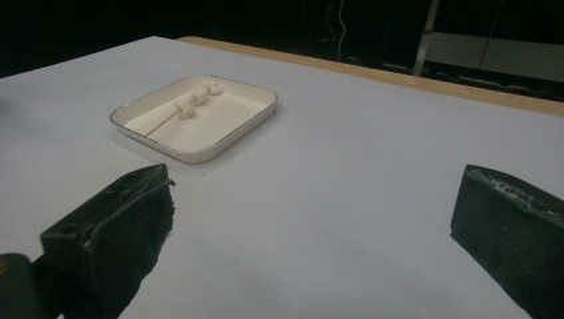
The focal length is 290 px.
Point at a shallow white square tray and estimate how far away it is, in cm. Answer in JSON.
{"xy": [193, 138], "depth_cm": 30.5}
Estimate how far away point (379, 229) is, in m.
0.206
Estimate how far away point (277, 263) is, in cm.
18.7
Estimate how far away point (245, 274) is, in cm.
18.2
